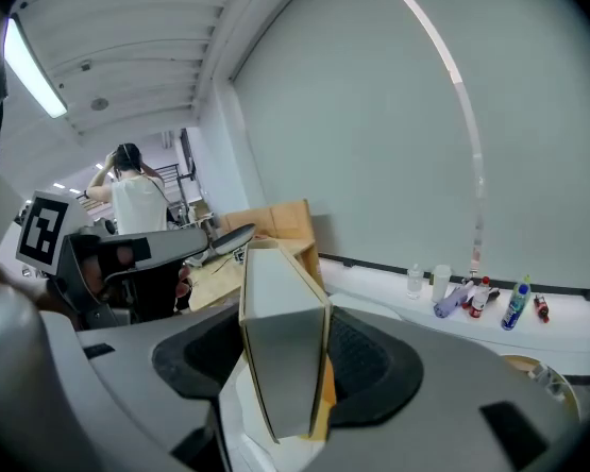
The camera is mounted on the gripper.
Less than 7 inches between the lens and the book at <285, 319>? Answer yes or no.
Yes
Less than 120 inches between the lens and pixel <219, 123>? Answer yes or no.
Yes
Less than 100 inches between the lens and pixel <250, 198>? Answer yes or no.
Yes
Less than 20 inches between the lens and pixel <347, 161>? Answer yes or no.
No
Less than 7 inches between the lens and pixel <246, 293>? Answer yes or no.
Yes
